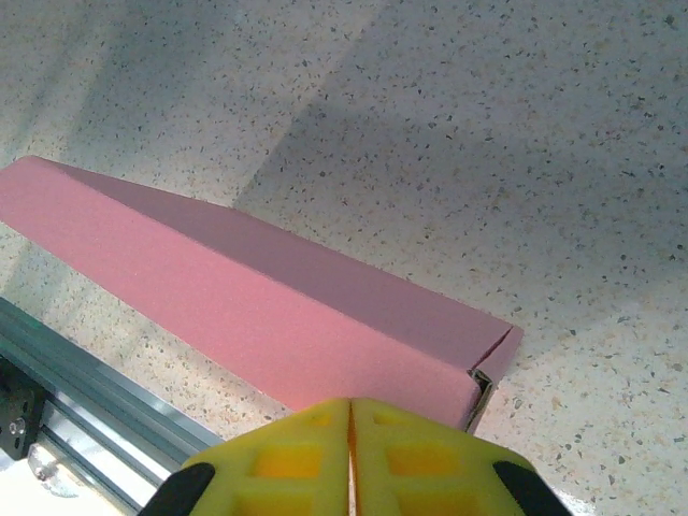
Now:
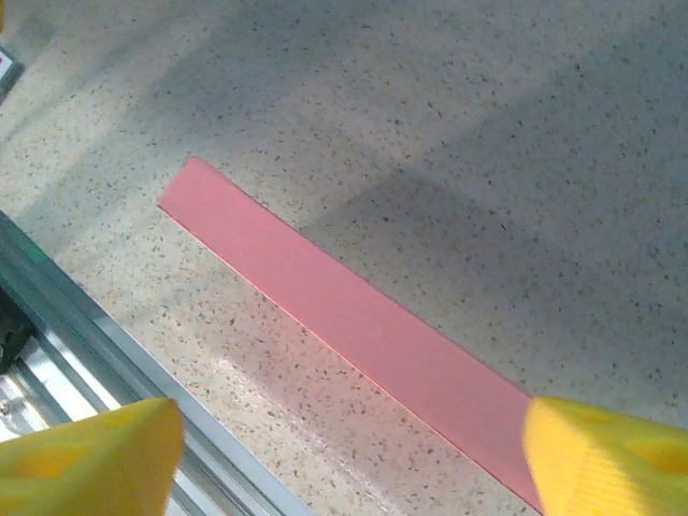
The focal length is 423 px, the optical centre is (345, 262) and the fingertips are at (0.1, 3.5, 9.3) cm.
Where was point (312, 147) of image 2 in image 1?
[231, 125]
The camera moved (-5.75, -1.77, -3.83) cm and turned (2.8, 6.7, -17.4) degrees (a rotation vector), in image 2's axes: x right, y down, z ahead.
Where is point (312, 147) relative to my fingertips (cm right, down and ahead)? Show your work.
In image 1: (231, 125)
Lens distortion: small
Corrected for the turn = (231, 125) rotated by (-2.8, -6.7, 17.4) degrees = (224, 108)
Parallax in x = 224 - 312 = -88 px
Pixels from centre = 224 - 345 = -121 px
Depth = (focal length * move right - pixels from centre * move ahead) / parallax = (423 * (-5.75) - (-121) * (-3.83)) / (-88) = (-2432.25 - 463.43) / (-88) = -2895.68 / (-88) = 32.9 cm
Right of the camera = (x - centre x) * depth / focal length = (312 - 345) * 32.9 / 423 = -2.6 cm
Down from the camera = (y - centre y) * depth / focal length = (147 - 262) * 32.9 / 423 = -8.9 cm
From the fingertips = (right, down, depth) - fingertips = (-2.6, -8.9, 32.9) - (0.1, 3.5, 9.3) = (-2.7, -12.4, 23.6) cm
Would the fingertips close on that exact spot? no
